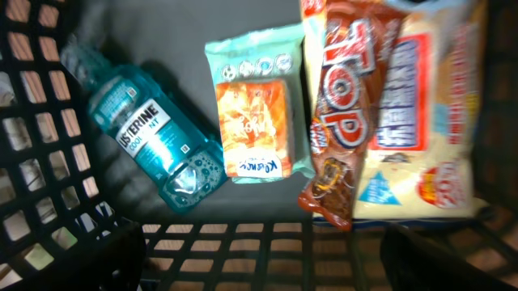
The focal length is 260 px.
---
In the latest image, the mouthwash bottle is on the left.
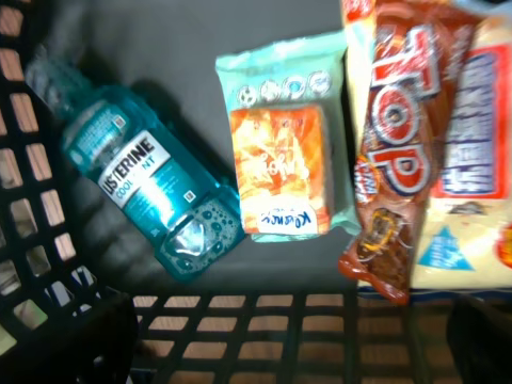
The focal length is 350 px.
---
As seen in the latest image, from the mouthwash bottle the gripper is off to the right.
